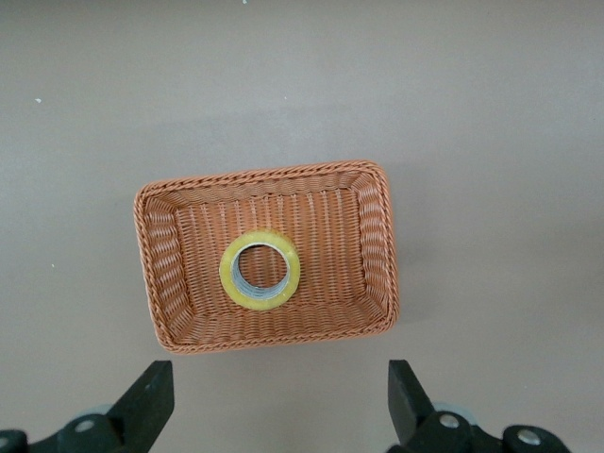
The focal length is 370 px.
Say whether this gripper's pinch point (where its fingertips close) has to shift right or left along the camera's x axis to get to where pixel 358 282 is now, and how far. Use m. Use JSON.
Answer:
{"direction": "right", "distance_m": 0.092}

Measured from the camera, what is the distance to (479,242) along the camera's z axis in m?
0.56

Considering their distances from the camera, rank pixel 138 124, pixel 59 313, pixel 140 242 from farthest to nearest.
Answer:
pixel 59 313
pixel 138 124
pixel 140 242

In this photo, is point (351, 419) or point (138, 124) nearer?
point (138, 124)

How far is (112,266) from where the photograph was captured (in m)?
0.55

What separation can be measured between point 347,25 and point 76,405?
714 millimetres

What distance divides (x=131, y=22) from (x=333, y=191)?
0.37 m

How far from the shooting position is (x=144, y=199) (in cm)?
48.0

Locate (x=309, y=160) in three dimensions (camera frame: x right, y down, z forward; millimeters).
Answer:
(6, -102, 538)

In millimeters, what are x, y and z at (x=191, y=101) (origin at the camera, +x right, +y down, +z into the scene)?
(-164, -186, 523)

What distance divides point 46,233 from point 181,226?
0.20 metres

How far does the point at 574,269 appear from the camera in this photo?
0.57m

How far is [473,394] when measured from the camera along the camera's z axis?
0.59 m

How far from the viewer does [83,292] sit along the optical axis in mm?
558

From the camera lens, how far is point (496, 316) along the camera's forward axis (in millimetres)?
575

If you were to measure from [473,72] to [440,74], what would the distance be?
0.05 meters

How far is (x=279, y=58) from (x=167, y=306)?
0.38 meters

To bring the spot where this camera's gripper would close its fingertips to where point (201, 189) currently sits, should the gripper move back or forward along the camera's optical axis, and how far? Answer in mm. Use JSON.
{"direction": "forward", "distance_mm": 335}

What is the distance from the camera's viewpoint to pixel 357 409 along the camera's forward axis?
589 millimetres

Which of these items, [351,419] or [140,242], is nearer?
[140,242]

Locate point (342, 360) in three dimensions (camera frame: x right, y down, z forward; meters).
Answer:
(0.059, 0.207, 0.579)

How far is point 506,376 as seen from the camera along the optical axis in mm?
587

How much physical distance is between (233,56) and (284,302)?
368 millimetres

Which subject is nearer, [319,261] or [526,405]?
[319,261]

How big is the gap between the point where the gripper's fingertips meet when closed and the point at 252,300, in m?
0.36

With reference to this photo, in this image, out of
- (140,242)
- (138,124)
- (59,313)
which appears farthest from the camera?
(59,313)

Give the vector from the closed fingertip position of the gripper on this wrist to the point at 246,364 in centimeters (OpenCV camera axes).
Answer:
(-8.1, 15.0, 41.2)
